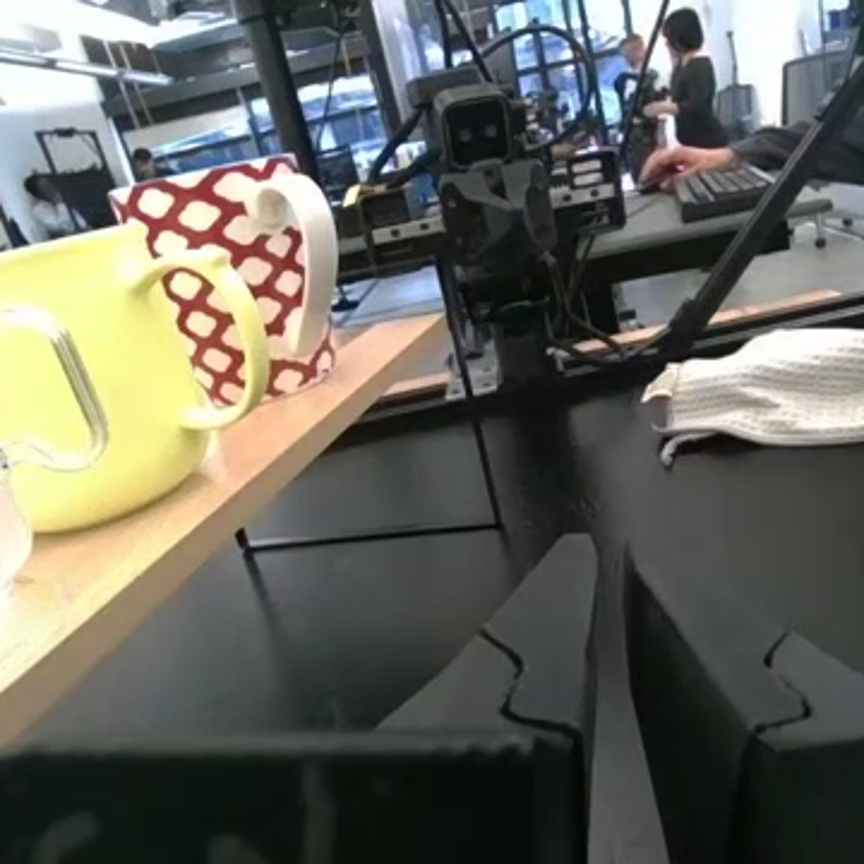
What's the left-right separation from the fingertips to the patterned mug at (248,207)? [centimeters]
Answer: 13.8 centimeters to the left.
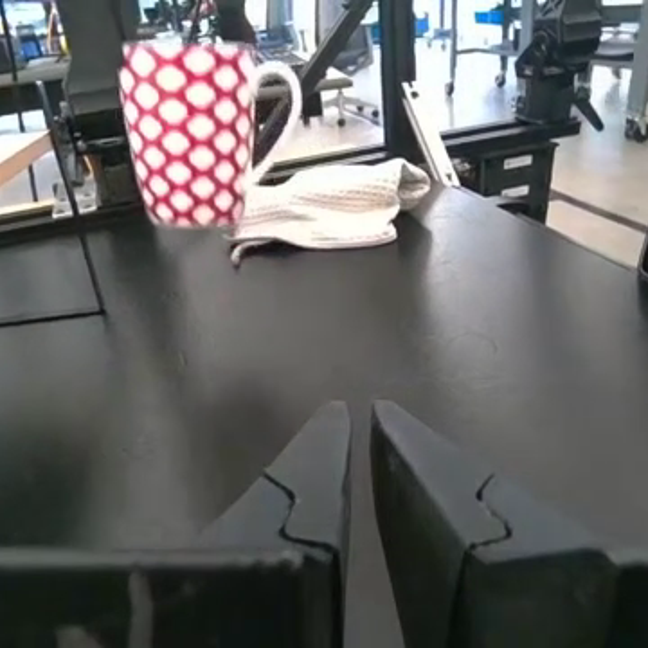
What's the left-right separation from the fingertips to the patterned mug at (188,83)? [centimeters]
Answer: 8.0 centimeters to the left.
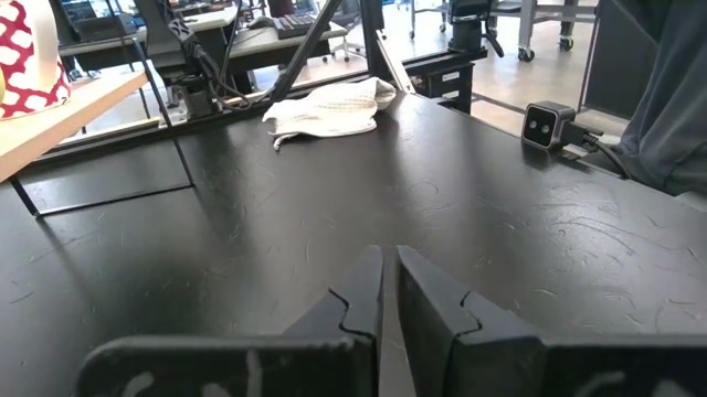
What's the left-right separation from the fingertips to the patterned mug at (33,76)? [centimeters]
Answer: 26.3 centimeters to the left.
